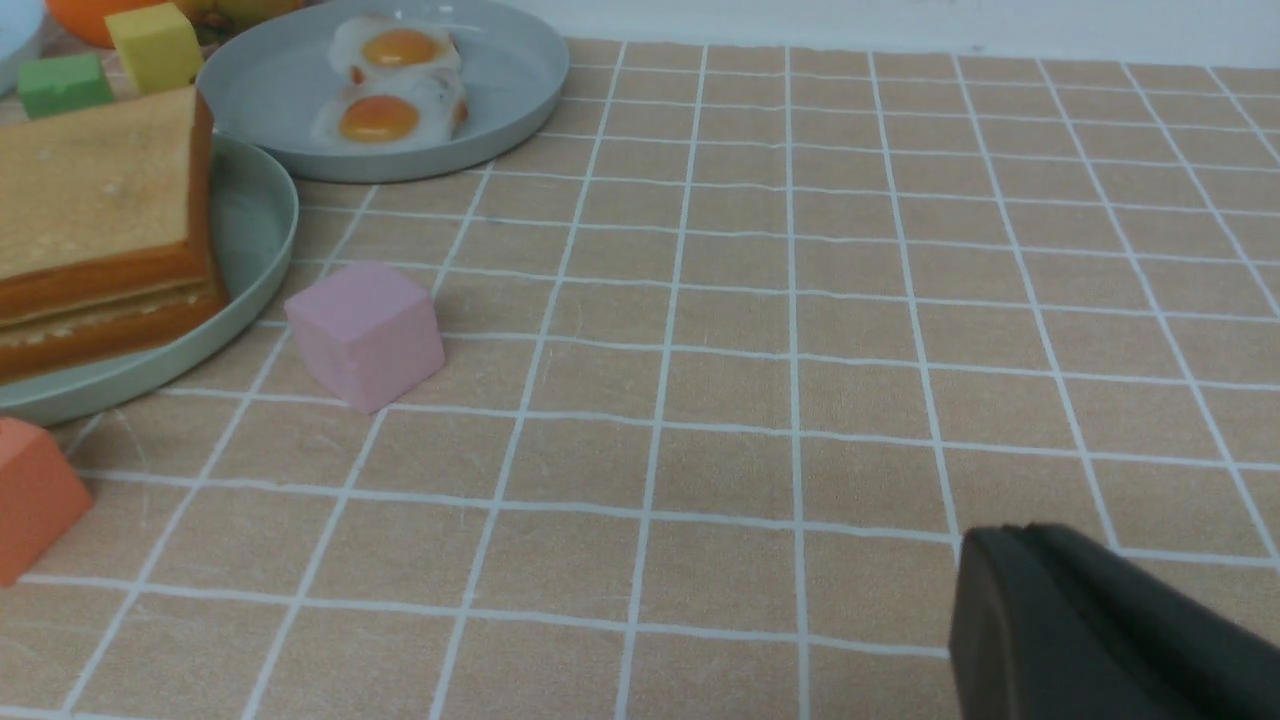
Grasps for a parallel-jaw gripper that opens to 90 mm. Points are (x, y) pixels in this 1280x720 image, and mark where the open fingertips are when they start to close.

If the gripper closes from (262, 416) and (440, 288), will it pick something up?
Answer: Yes

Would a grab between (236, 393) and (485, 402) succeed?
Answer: No

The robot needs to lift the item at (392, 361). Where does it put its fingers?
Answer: [[253, 358], [493, 357]]

